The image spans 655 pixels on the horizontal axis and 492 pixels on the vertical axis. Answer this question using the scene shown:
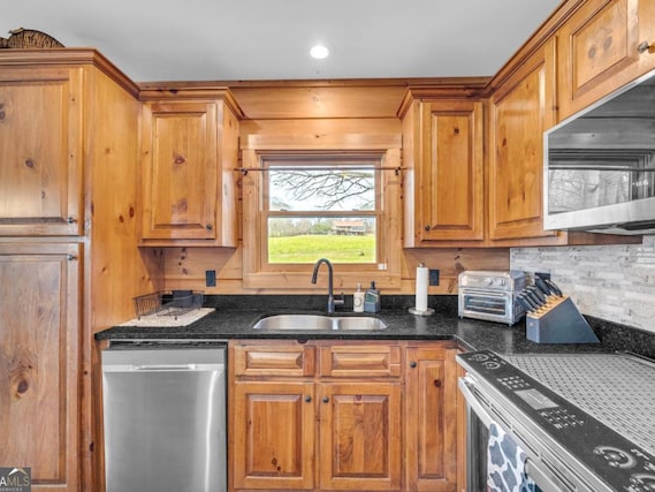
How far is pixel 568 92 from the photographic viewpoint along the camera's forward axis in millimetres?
1327

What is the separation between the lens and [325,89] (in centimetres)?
228

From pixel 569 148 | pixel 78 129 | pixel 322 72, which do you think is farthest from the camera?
pixel 322 72

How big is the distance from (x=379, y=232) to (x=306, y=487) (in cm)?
157

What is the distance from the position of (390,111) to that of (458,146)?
60 centimetres

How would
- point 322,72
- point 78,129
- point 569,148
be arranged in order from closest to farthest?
point 569,148 < point 78,129 < point 322,72

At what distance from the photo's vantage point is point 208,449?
1.59 metres

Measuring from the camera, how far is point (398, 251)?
7.41 ft

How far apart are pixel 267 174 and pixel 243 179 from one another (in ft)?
0.59

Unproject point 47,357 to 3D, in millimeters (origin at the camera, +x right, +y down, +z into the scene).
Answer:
(-1369, 546, 1556)

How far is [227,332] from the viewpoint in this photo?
166 centimetres

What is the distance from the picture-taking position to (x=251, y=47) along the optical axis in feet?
6.24

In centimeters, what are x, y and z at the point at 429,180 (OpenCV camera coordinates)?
(62, -40, 194)

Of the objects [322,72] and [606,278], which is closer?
[606,278]

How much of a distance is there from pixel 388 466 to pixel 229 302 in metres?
1.39

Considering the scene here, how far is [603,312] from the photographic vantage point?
1483 millimetres

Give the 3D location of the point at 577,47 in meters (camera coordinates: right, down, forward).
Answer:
(1.00, -0.79, 1.29)

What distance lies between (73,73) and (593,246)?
2639mm

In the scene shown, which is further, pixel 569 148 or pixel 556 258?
pixel 556 258

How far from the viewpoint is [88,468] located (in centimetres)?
157

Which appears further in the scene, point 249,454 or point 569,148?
point 249,454

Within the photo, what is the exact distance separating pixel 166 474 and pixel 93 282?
101 cm

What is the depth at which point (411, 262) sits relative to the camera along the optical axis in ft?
7.44
